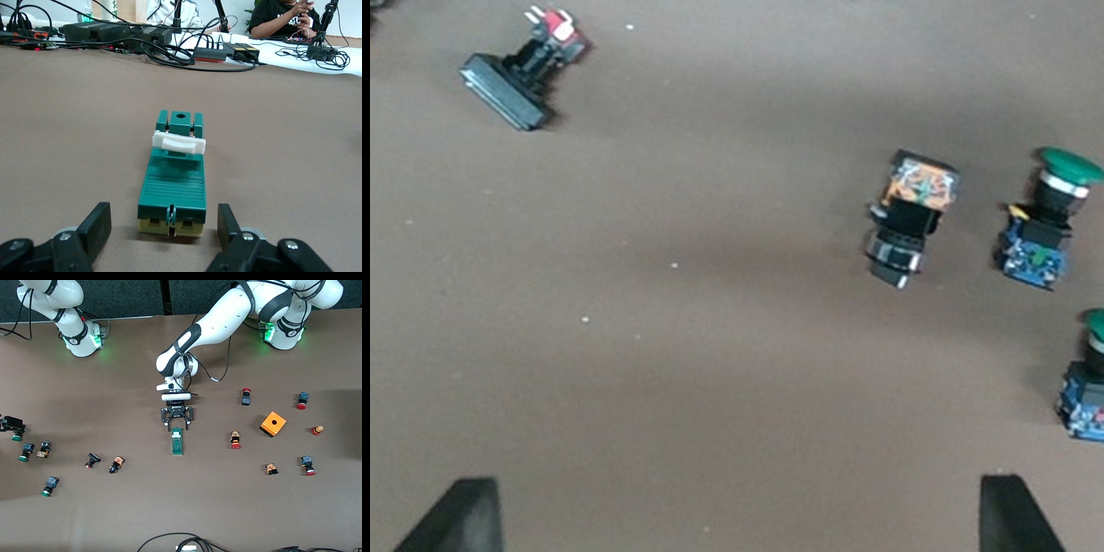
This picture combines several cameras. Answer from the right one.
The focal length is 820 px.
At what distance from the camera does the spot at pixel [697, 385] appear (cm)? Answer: About 54.1 centimetres.
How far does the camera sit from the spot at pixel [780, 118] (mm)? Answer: That's 477 millimetres.
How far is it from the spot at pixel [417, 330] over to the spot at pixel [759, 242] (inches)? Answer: Looks like 8.8 inches.
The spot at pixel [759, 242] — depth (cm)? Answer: Maybe 50.5 centimetres.
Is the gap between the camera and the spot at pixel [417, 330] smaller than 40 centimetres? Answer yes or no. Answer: no
